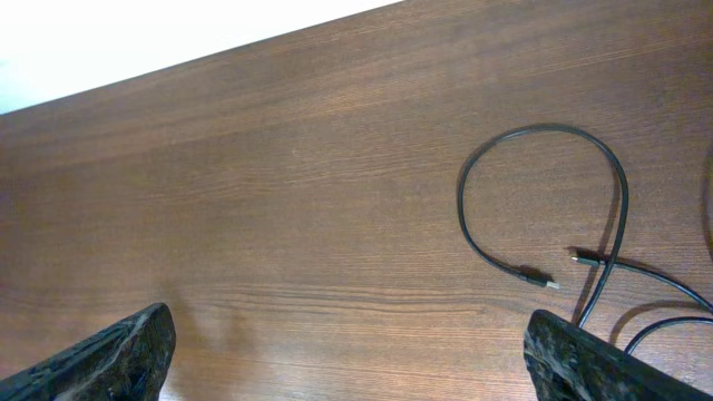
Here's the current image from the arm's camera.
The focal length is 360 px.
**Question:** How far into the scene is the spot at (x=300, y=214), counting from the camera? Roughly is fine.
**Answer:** About 20 inches.

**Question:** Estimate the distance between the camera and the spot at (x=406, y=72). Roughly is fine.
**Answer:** About 19 inches.

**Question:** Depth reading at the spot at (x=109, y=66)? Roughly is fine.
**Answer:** About 25 inches.

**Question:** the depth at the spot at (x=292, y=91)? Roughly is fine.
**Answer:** About 21 inches.

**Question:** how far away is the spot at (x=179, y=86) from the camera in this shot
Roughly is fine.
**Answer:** About 25 inches.

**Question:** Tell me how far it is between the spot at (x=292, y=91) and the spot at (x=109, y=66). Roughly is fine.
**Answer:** About 14 inches.

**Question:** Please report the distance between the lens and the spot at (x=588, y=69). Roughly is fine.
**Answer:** About 16 inches.

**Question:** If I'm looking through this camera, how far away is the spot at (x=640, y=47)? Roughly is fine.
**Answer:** About 16 inches.

